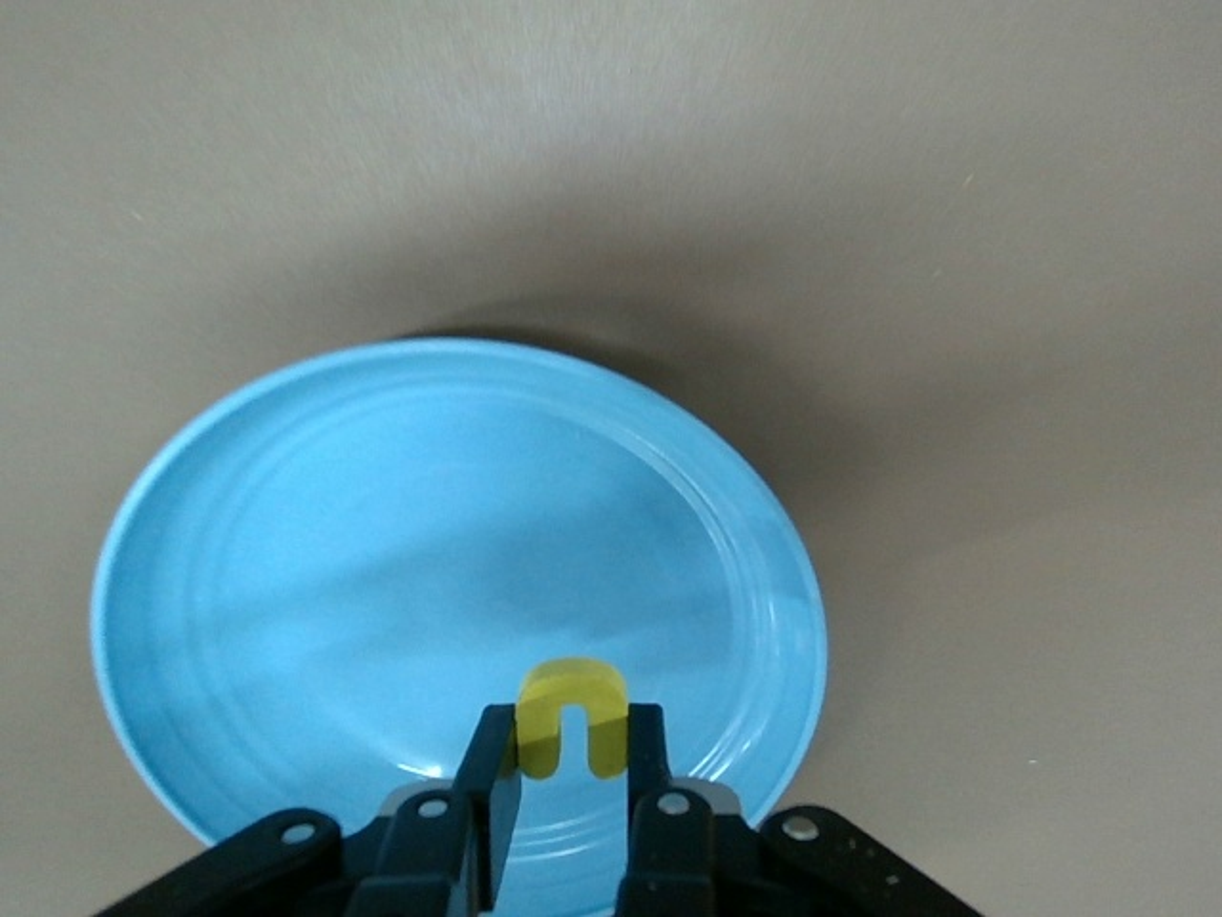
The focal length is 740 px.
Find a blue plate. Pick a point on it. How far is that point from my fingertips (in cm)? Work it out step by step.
Where the fingertips would meet: at (570, 746), depth ≈ 16.4 cm
Blue plate: at (401, 524), depth ≈ 20.7 cm
Ahead = object depth − fingertip depth = 20.7 − 16.4 = 4.3 cm
Right of the fingertips ≈ -5.0 cm
Down from the fingertips ≈ -4.6 cm
Total distance = √(ahead² + right² + down²) = √(4.3² + (-5.0)² + (-4.6)²) = 8.0 cm
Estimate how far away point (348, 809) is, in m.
0.243
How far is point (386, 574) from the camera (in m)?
0.213
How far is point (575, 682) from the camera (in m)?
0.143
